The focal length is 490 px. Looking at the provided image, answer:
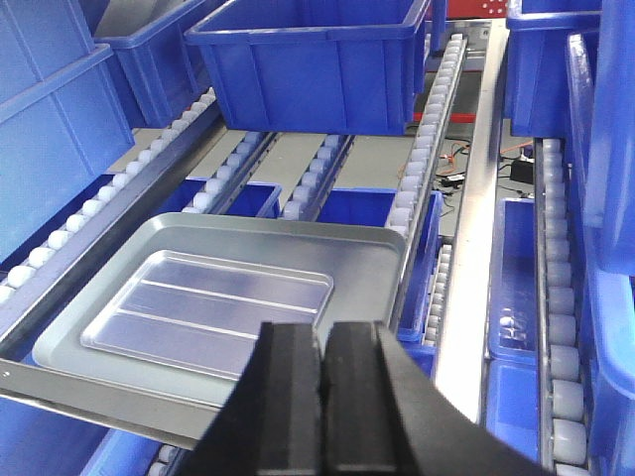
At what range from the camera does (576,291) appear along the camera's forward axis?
18.61 inches

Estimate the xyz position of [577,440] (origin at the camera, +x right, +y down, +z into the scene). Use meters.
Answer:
(0.194, 0.163, 0.369)

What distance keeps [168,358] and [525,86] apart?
0.550m

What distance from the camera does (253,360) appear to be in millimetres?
101

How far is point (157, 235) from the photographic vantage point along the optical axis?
62.2 cm

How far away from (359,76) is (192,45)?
12.03 inches

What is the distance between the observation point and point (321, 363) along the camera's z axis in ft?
0.333

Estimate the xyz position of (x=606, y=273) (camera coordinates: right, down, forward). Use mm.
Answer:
(172, 31, 296)

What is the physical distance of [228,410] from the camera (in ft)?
0.279

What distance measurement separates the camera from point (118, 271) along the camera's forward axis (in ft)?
1.861

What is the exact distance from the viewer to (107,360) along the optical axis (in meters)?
0.460

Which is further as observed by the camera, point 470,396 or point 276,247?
point 276,247

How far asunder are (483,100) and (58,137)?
24.47 inches

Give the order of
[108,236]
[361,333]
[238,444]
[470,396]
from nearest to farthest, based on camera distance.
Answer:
[238,444], [361,333], [470,396], [108,236]

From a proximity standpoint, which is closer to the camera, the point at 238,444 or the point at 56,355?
the point at 238,444

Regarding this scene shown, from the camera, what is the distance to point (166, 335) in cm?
47.7

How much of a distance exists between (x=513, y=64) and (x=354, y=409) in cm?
67.1

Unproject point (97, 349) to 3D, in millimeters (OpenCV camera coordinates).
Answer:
(-209, 122, 474)

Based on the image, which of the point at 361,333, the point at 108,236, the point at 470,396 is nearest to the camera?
the point at 361,333

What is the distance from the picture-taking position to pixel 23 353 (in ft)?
1.719

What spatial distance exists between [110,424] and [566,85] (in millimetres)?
638

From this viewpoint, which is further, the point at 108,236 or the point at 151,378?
the point at 108,236

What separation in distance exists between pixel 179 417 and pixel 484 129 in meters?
0.544
